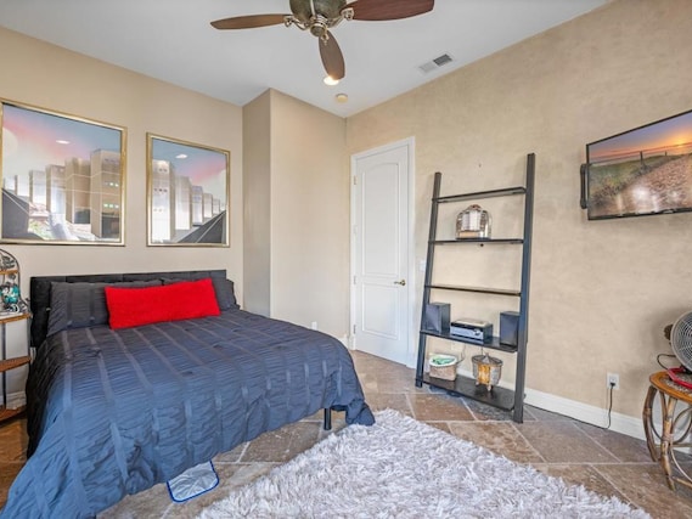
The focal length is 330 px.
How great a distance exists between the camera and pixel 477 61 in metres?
2.97

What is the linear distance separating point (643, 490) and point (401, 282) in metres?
2.30

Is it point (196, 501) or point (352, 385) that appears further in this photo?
point (352, 385)

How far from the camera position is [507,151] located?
2.80 metres

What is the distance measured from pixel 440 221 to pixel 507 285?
2.84 ft

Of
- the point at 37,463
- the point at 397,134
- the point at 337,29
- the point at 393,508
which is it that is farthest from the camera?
the point at 397,134

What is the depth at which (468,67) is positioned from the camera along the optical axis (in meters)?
3.03

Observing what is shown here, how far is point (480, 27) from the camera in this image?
2541mm

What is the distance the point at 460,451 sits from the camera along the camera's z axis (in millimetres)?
1998

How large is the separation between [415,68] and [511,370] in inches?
111

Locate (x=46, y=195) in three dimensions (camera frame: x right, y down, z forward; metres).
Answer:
(-2.41, -0.52, 2.71)

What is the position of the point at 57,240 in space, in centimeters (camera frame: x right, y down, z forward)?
(-238, -16, 278)

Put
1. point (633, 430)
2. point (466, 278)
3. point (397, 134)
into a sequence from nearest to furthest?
point (633, 430) < point (466, 278) < point (397, 134)

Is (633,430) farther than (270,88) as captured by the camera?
No

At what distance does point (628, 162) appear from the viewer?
6.66 feet

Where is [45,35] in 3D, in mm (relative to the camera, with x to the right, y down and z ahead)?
(-2372, -1768, 2661)

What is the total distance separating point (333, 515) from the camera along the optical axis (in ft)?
5.02

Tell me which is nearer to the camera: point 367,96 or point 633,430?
point 633,430

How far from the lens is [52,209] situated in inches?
108

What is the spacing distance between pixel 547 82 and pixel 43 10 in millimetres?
3736

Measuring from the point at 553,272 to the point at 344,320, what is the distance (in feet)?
7.83

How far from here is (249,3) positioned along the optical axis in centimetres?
231

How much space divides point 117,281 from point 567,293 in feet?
12.4
